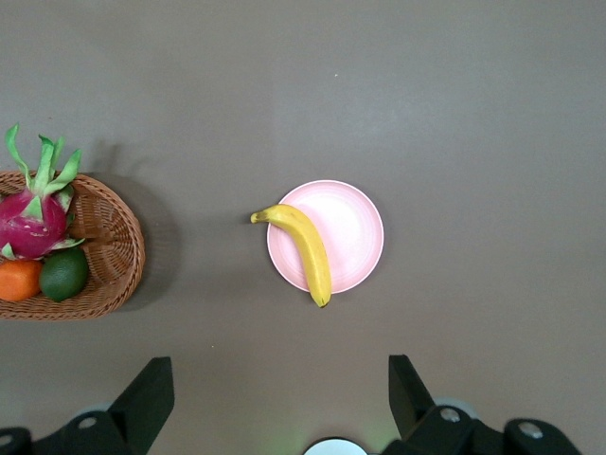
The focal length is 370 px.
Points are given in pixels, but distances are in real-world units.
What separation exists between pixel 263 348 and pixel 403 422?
1.928ft

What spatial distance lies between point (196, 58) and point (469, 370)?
2.408ft

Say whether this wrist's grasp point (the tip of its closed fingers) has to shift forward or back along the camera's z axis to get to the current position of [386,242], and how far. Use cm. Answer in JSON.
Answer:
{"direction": "forward", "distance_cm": 48.0}

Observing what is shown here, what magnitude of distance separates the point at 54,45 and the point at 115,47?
0.325ft

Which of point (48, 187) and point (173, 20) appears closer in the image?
point (48, 187)

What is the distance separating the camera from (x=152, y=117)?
2.001 ft

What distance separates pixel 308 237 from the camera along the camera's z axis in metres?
0.606

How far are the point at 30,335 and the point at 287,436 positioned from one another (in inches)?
20.60

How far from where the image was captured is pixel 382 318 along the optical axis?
2.195 ft

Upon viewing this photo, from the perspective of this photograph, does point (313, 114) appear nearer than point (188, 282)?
Yes

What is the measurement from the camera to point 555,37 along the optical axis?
0.582 m

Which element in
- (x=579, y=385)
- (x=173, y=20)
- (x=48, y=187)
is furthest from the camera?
(x=579, y=385)

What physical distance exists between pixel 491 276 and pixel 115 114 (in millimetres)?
710

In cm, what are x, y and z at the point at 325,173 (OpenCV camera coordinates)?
(3.4, -9.4, 62.4)

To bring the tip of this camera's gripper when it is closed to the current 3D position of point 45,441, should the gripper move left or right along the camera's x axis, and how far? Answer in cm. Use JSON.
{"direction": "left", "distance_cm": 6.3}

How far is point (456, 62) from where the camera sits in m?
0.590

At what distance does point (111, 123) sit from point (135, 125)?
42 millimetres

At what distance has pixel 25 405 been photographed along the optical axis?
70.6cm

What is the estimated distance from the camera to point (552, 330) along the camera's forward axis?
66.8cm

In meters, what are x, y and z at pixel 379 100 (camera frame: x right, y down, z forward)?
(0.122, -0.211, 0.602)

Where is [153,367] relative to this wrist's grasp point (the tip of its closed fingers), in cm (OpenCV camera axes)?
(-4.7, -0.7, -2.5)

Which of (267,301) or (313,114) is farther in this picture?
(267,301)

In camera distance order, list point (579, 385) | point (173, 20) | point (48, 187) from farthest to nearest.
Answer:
point (579, 385), point (173, 20), point (48, 187)

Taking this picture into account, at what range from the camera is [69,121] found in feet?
2.008

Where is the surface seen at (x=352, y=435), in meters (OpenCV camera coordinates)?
(0.093, 0.404, 0.712)

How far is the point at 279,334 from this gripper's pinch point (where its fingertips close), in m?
0.531

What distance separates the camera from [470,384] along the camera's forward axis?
68.9 cm
